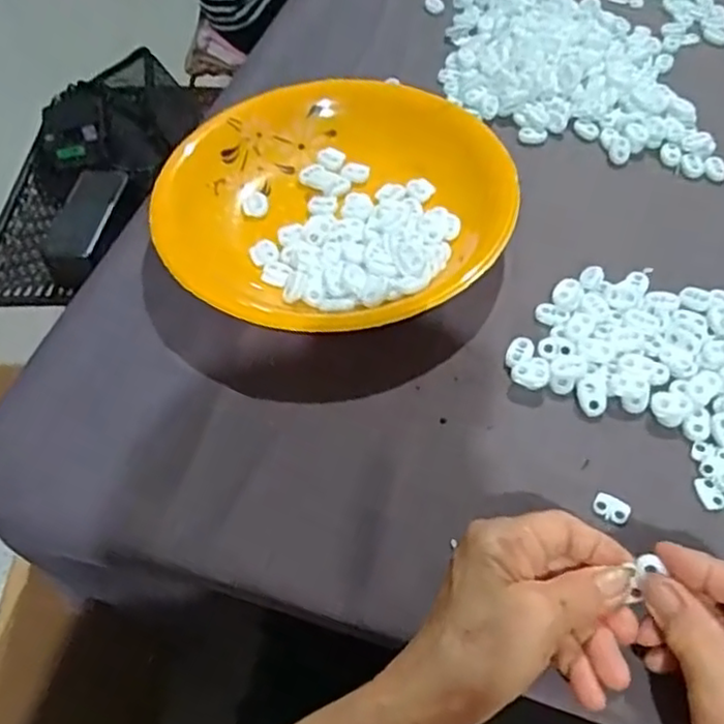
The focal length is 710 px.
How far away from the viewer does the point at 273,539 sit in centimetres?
37.7

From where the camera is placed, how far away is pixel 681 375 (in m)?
0.421

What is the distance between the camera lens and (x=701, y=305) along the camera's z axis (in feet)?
1.476

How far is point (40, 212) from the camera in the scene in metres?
0.822

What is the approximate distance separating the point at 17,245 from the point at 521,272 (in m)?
0.578

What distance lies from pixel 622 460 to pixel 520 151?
0.909 feet

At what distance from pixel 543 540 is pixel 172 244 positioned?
0.306m

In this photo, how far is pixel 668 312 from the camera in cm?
44.7

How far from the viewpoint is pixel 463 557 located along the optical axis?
31.1 centimetres

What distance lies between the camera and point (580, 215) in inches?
20.27

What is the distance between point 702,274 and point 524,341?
0.455 ft

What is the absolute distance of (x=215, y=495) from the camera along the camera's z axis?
39.8 cm

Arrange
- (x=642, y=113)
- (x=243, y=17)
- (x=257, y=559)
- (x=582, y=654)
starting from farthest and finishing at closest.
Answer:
(x=243, y=17)
(x=642, y=113)
(x=257, y=559)
(x=582, y=654)

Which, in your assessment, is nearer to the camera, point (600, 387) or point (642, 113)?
point (600, 387)

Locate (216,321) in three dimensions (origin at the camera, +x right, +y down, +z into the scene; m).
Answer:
(-0.097, -0.027, 0.472)

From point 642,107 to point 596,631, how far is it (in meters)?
0.424

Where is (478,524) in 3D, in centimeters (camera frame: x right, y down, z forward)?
(5.2, 7.3, 31.8)

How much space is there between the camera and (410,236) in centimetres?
46.6

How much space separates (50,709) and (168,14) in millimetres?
2003

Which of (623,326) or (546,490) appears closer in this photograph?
(546,490)

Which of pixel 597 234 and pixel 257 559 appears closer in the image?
pixel 257 559

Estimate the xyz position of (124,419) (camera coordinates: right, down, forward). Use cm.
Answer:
(-14.0, 3.4, 41.9)

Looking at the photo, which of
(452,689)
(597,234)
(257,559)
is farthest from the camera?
(597,234)
